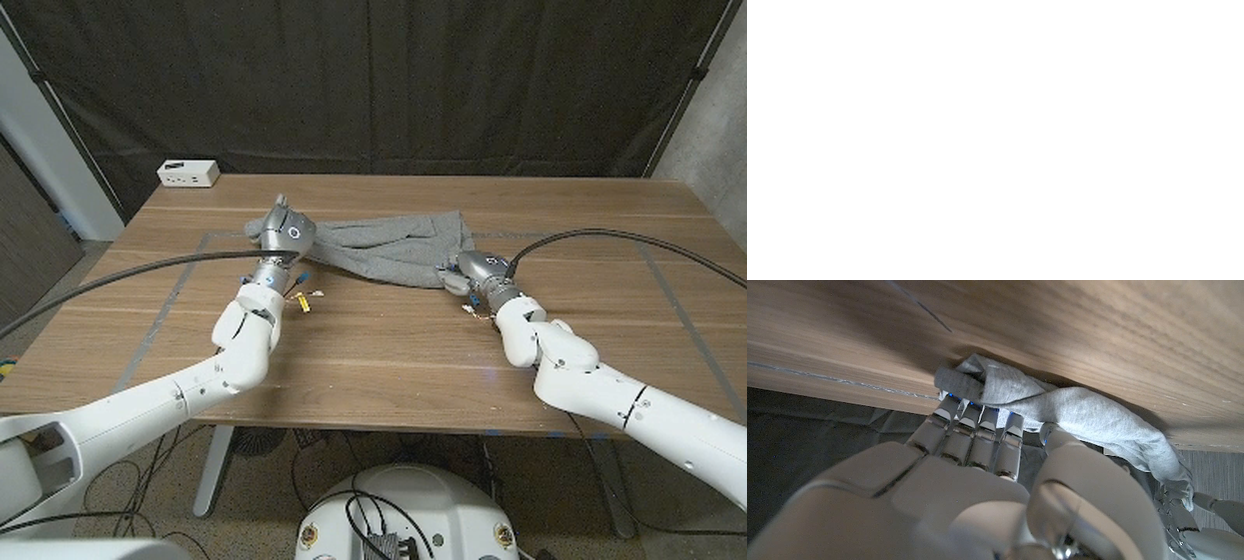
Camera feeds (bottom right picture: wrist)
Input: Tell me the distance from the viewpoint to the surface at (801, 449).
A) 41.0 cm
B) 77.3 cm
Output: A
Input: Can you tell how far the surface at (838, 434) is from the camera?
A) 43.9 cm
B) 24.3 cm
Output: A
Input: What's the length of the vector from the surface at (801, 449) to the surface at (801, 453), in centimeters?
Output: 0.7 cm.
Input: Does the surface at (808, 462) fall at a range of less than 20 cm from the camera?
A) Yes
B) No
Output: B
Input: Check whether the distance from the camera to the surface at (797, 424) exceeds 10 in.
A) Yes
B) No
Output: A
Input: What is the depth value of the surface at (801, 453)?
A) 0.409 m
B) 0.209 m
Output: A
